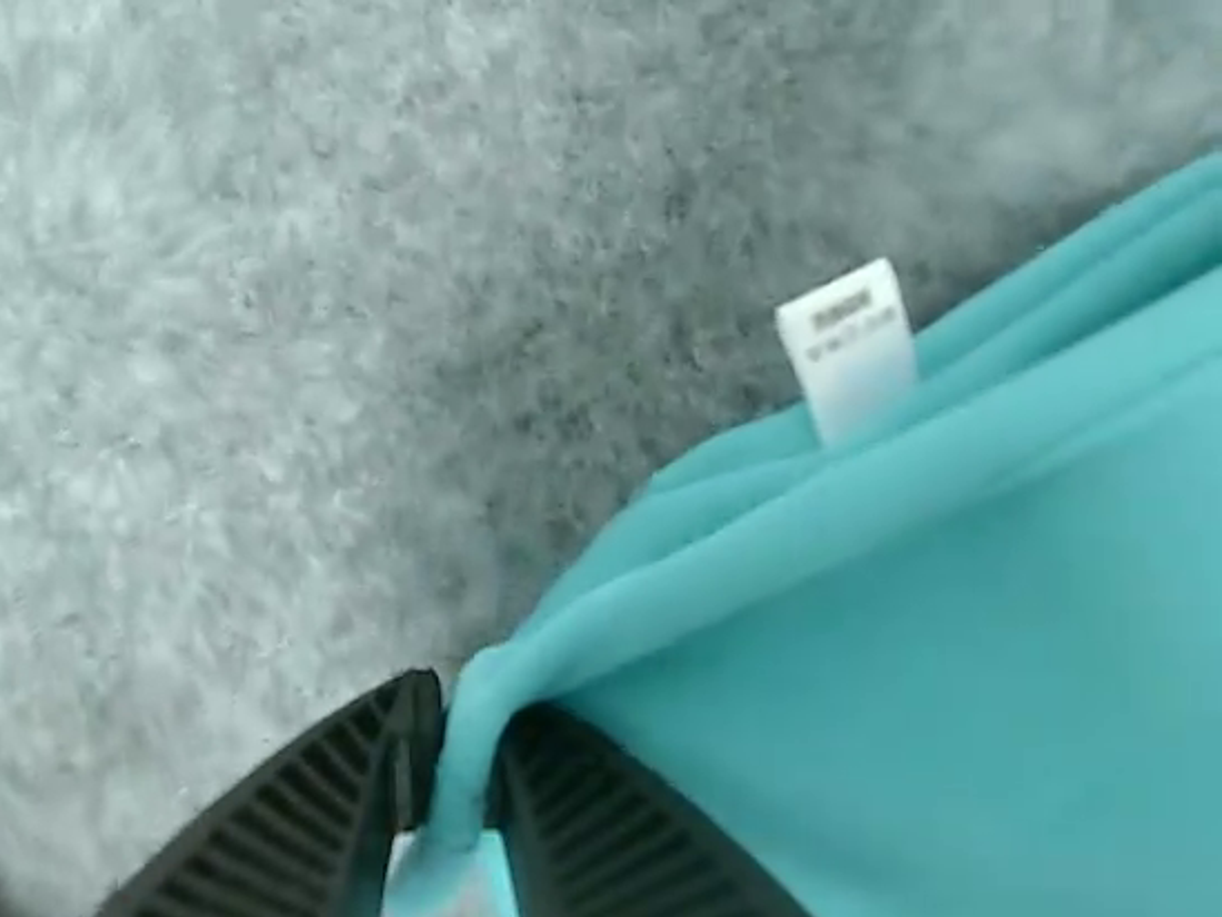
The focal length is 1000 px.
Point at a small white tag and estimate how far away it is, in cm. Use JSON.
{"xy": [844, 343], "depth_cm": 12.3}
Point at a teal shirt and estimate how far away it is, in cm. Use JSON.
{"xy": [911, 671], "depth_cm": 12.3}
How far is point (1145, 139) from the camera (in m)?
0.12
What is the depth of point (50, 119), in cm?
15.2
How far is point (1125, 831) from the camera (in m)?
0.12
